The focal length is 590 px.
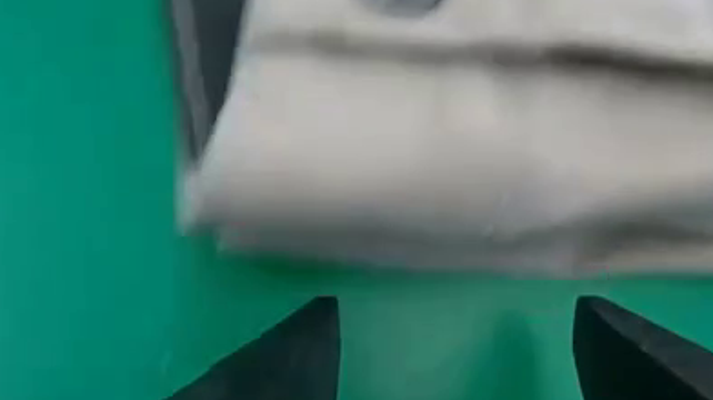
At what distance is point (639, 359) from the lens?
0.079m

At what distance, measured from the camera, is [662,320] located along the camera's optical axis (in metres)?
0.116

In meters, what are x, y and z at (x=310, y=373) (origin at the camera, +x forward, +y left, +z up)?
(0.080, 0.006, -0.024)

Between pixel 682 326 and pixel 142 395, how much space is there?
0.347 feet

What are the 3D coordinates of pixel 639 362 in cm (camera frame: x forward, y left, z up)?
(7.9, -4.0, -2.3)

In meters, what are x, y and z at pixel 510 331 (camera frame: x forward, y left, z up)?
(0.115, -0.031, -0.026)

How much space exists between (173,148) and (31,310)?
0.128 feet

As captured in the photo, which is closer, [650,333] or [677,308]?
[650,333]

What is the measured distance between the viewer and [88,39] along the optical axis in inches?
5.03

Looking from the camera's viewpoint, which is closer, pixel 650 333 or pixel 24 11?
pixel 650 333

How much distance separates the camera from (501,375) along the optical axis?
4.41 inches

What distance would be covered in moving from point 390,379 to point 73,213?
6.8 cm

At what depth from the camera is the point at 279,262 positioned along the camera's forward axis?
4.55 inches

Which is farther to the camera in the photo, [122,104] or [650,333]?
[122,104]

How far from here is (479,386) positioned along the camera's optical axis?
11.1 centimetres

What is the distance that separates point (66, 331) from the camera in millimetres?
106

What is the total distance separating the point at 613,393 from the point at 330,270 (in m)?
0.056

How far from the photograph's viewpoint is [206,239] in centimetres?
11.6

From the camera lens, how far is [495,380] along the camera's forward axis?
11.2cm

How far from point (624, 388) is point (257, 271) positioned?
6.8 centimetres
